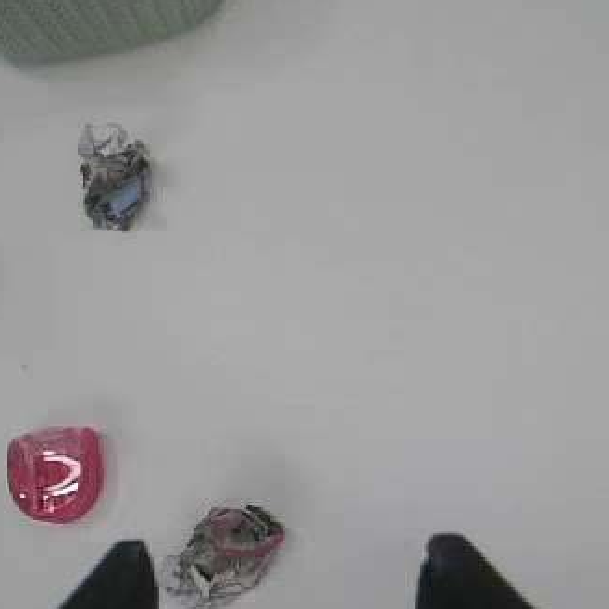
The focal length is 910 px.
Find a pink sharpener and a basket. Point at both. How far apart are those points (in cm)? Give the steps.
Pink sharpener: pixel (56, 465), depth ≈ 38.3 cm
Basket: pixel (39, 12), depth ≈ 39.7 cm
Difference in the image plane ≈ 19.6 cm
Depth difference = 39.7 − 38.3 = 1.4 cm
Straight-line distance = √(difference in the image plane² + depth difference²) = √(19.6² + 1.4²) = 19.6 cm
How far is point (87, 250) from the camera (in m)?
0.425
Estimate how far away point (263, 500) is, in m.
0.387
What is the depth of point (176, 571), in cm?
36.8
